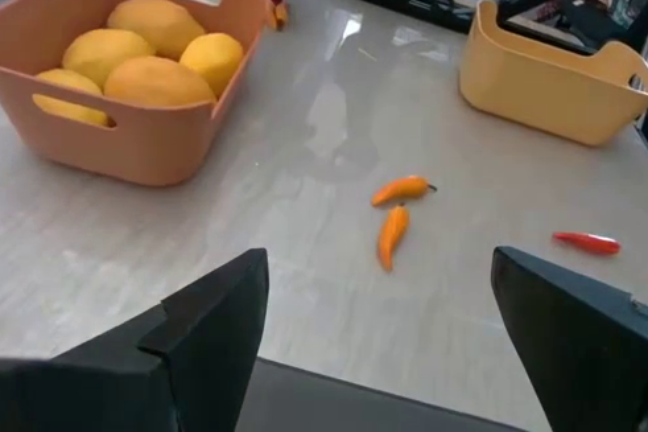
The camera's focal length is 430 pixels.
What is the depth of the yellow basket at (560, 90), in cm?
43.0
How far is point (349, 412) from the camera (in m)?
0.219
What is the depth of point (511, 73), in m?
0.428
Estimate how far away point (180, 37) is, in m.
0.359
